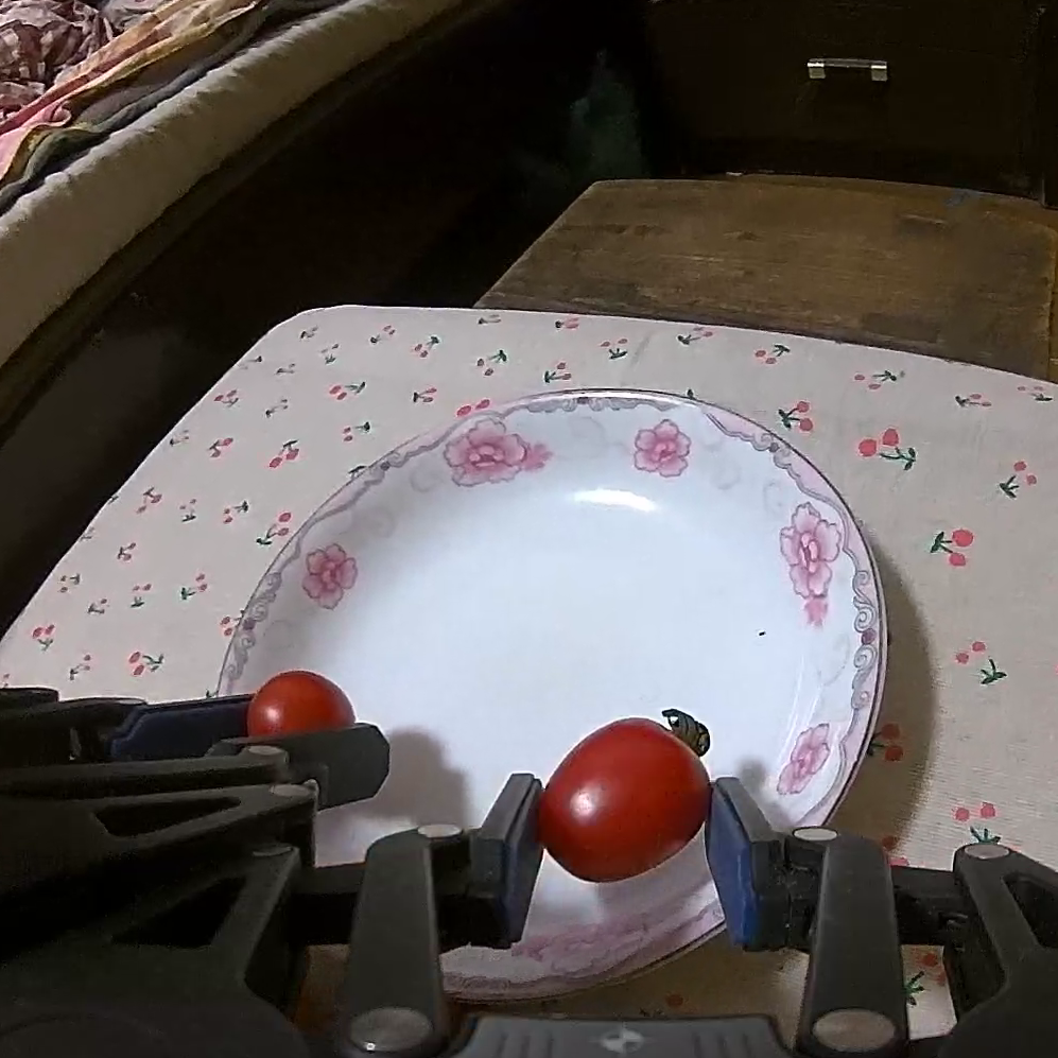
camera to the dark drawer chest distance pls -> 26.5 in.
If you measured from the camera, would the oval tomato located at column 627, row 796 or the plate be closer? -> The oval tomato.
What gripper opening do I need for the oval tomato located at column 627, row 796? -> 1.2 in.
